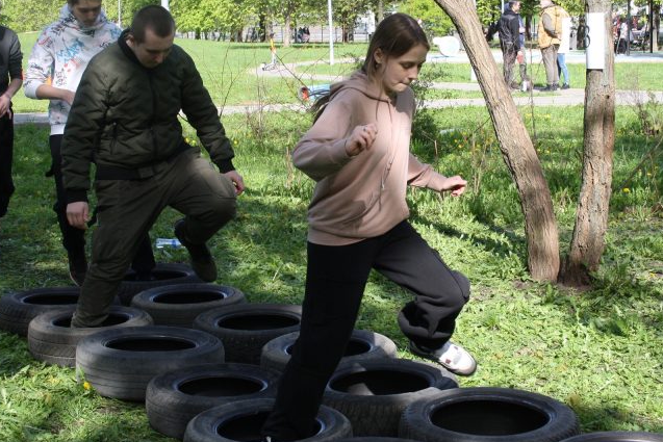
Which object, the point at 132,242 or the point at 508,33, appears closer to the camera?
the point at 132,242

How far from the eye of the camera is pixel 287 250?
8.48 meters

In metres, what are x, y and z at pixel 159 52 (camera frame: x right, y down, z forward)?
(-0.88, -0.86, 5.36)

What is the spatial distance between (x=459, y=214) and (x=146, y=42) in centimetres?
487

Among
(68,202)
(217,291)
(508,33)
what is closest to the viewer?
(68,202)

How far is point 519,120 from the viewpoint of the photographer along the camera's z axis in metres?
7.17

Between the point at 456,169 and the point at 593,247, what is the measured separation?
480 cm

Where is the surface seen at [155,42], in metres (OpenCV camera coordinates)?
(-0.89, -0.90, 5.28)

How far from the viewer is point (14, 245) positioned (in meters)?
8.88

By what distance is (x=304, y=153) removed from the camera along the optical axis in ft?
12.5

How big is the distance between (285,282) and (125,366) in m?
2.53

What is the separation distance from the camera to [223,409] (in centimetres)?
449

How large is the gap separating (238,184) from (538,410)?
2.27 m

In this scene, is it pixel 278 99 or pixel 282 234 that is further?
pixel 278 99

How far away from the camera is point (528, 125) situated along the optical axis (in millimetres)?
15805

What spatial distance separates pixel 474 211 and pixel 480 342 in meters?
3.66

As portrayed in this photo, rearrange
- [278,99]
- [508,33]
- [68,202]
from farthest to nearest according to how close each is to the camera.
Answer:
1. [508,33]
2. [278,99]
3. [68,202]

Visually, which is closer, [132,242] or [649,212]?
[132,242]

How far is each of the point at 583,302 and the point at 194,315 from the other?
248 centimetres

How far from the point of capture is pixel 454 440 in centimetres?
410

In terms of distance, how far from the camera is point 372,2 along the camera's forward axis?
185 ft

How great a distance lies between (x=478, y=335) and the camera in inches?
243

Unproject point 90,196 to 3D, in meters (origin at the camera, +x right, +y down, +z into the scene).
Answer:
(-2.62, -0.27, 11.44)
